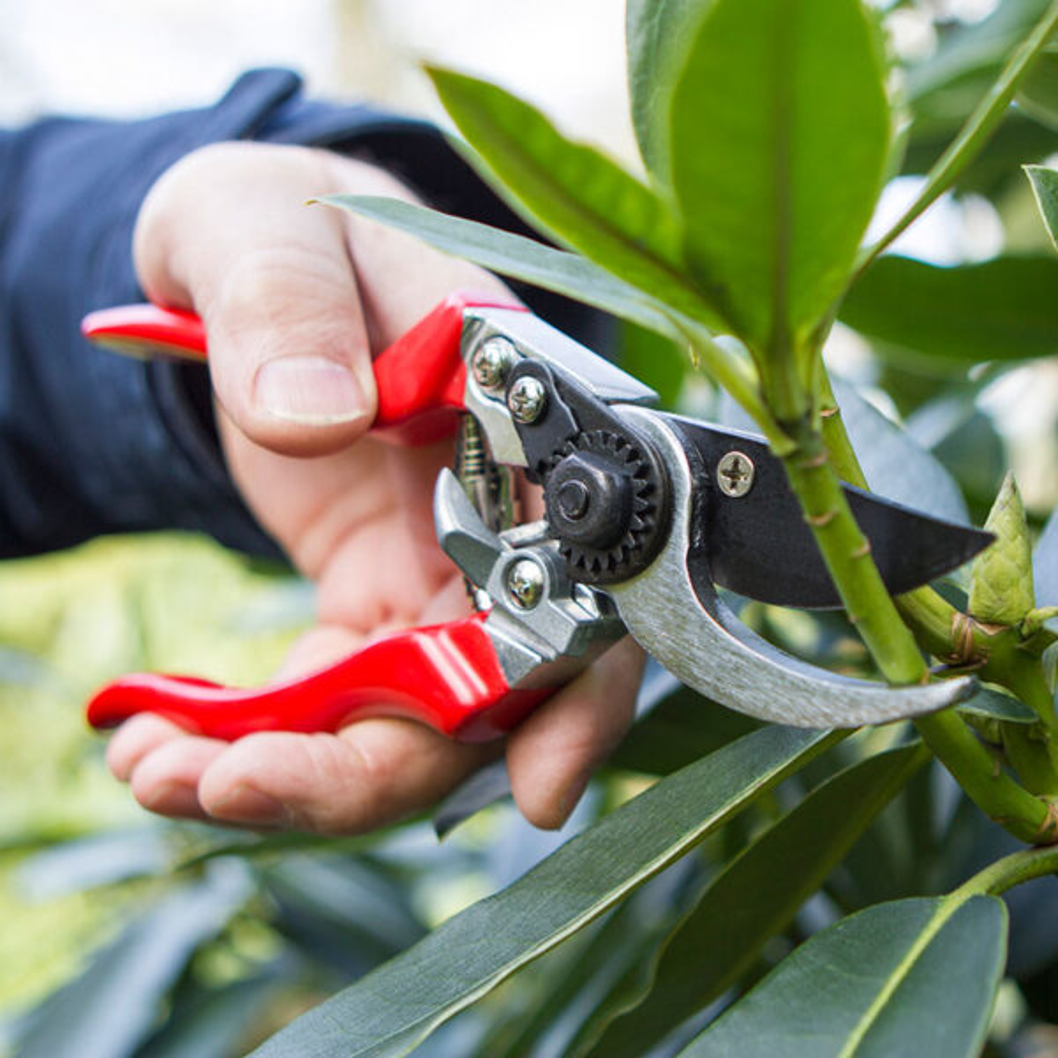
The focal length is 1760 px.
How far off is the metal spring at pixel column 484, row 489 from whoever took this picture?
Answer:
The picture puts the metal spring at pixel column 484, row 489 at a depth of 41.3 cm.
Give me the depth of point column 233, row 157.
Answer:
In this image, the depth of point column 233, row 157 is roughly 49.2 cm.
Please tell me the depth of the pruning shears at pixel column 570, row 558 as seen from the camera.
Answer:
The range from the camera to the pruning shears at pixel column 570, row 558 is 36.7 cm.
